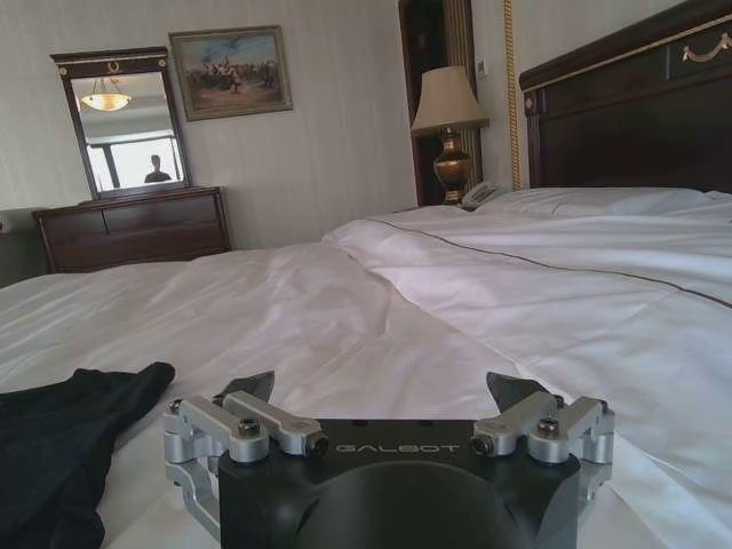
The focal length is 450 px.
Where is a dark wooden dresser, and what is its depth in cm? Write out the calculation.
Position in the image: (174, 225)
Opposite edges: (43, 244), (226, 218)
Apparent size = sqrt((226 - 43)**2 + (244 - 218)**2) = 185 px
Actual size ~ 115.9 cm
Distance = focal length * actual size / apparent size = 450 * 115.9 / 185 = 281.9 cm
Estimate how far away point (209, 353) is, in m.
0.665
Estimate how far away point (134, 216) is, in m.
2.949
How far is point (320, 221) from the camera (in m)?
3.729
